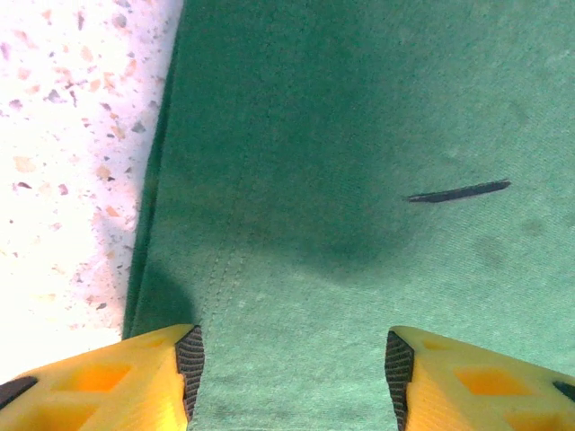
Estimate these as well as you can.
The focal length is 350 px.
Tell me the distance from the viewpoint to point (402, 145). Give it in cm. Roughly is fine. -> roughly 9 centimetres
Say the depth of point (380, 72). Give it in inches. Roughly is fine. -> roughly 3 inches
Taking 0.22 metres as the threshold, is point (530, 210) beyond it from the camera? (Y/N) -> N
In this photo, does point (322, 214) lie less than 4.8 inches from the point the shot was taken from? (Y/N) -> Y
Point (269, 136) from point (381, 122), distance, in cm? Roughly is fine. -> roughly 3 centimetres
